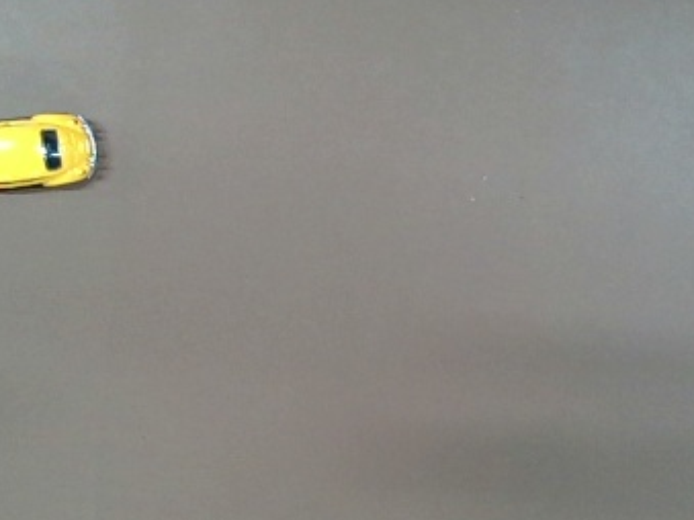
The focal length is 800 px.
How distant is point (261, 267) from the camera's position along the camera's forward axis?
21.21 inches

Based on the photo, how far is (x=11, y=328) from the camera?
0.533 m

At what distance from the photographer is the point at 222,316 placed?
21.31 inches

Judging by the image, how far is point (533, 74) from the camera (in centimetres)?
53.7

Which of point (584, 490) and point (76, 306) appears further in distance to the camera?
point (584, 490)

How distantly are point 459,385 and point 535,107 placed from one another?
198mm

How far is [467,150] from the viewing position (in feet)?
1.769

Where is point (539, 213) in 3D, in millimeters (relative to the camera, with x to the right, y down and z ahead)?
(131, -31, 548)

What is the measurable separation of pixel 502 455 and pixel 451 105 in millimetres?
248

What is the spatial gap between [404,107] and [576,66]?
0.389 feet

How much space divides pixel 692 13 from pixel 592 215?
14.9 cm

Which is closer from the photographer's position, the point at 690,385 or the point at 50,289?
the point at 50,289

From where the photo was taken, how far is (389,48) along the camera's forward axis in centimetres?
52.8

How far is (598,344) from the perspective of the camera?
0.561 meters

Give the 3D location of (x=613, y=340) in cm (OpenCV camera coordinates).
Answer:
(18.7, 5.7, 56.2)

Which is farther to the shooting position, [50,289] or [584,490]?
[584,490]

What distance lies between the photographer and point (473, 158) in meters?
0.540

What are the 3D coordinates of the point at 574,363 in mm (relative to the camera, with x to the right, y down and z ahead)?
(159, 73, 562)

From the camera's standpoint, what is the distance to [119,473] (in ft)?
1.803

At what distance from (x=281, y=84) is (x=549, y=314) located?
242 millimetres

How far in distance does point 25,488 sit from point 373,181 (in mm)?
325
